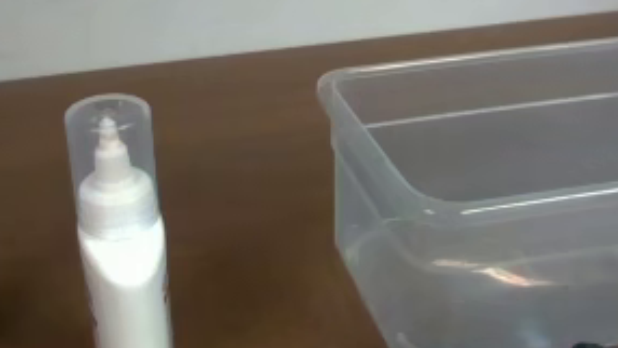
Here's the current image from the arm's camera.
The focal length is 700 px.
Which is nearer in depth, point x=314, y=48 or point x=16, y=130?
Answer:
point x=16, y=130
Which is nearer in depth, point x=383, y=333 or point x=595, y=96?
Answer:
point x=383, y=333
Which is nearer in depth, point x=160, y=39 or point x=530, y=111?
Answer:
point x=530, y=111
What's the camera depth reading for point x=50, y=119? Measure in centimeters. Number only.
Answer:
53.0
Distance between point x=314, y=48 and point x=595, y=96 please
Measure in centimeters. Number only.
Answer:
29.5
